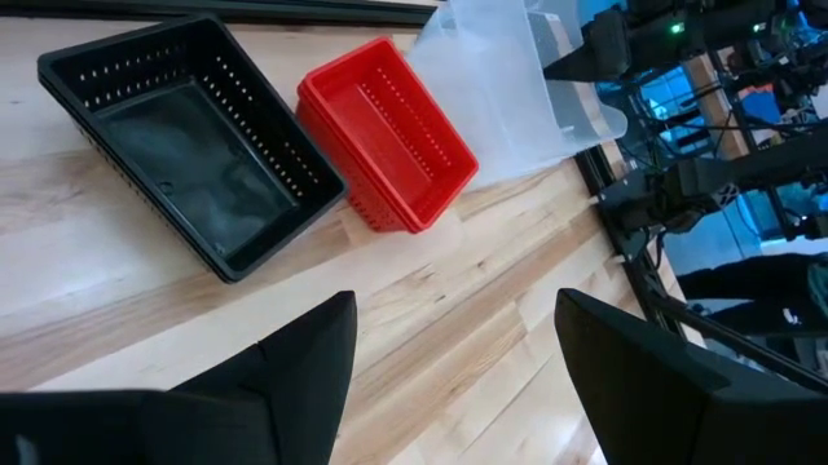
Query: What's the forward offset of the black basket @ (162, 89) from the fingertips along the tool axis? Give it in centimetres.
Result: 23.6
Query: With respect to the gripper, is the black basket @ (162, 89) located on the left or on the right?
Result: left
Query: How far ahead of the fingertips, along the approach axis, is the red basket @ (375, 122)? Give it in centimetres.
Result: 34.9
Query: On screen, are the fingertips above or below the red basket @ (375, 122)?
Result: below
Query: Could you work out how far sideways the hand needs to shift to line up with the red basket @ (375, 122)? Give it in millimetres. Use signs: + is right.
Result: -55
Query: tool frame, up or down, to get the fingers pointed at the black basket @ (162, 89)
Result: up
